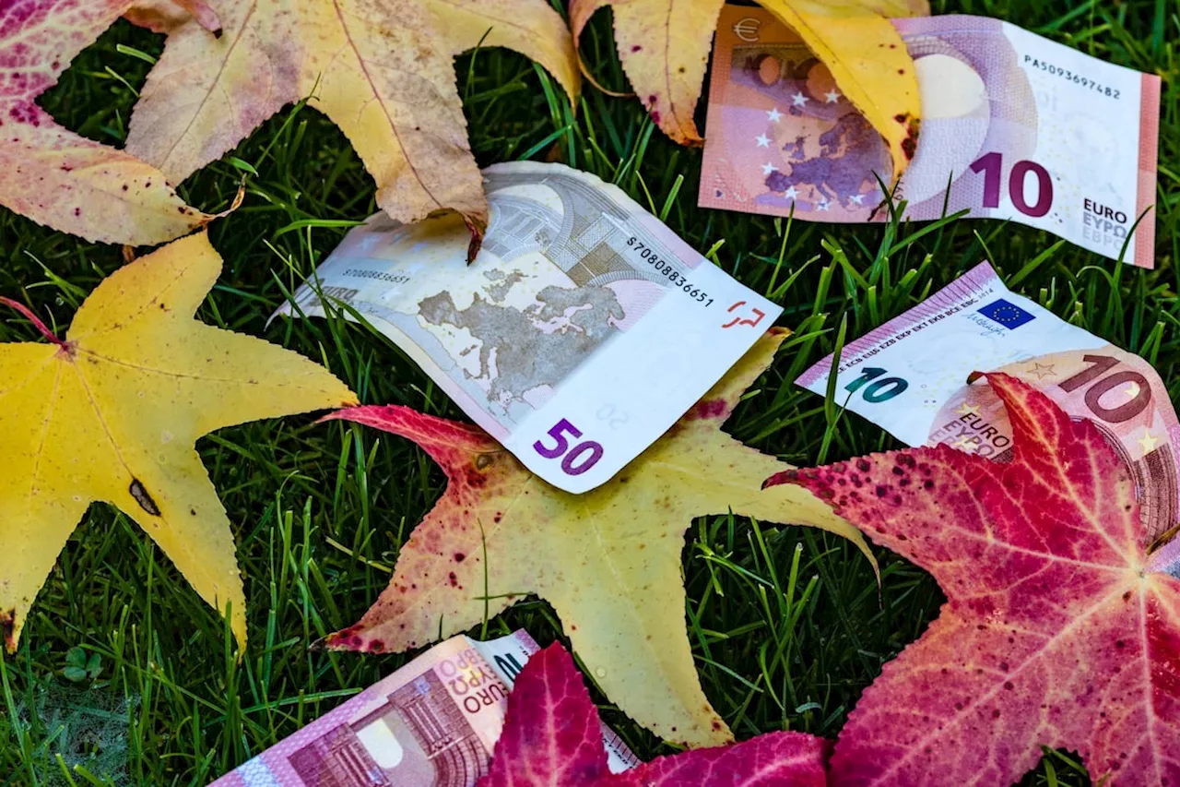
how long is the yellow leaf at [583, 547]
13.9 centimetres
